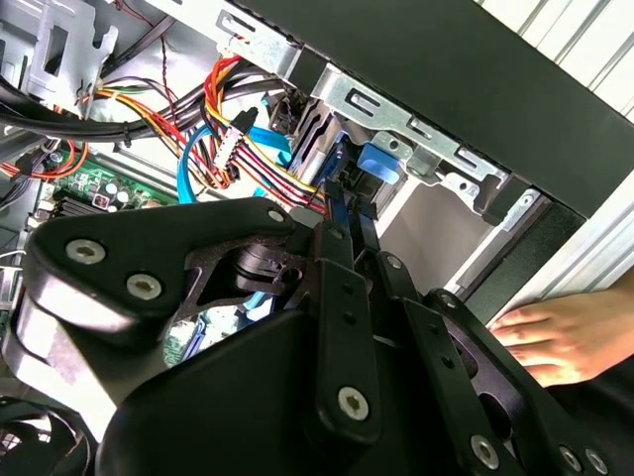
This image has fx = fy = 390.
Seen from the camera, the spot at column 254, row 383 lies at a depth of 6.8 centimeters.
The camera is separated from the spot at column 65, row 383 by 6.9 centimeters.
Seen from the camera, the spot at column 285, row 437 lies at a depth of 6.2 centimeters.
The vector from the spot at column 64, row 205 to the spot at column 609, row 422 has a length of 61.7 centimeters.
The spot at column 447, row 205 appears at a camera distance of 24.4 centimeters.
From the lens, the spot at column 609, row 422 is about 46.1 centimeters away.
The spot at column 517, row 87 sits 13.3 centimeters from the camera.
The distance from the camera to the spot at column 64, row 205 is 30.2 centimeters.
